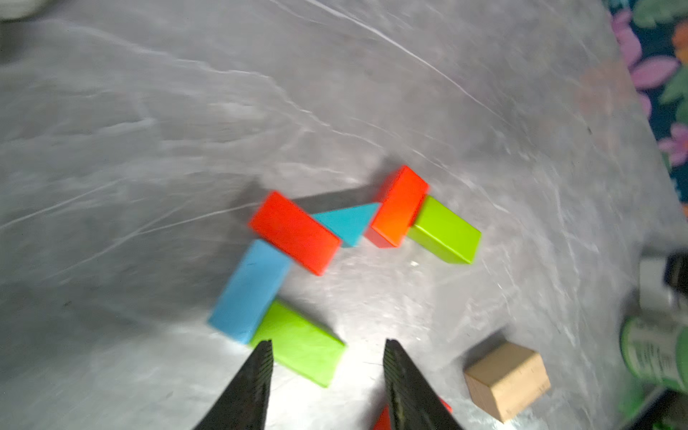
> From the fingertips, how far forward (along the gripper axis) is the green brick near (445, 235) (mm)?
108 millimetres or so.
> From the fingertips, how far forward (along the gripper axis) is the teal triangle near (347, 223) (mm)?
94 millimetres or so.
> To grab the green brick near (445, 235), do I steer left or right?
Hmm, right.
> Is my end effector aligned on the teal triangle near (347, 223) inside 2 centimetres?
Yep.
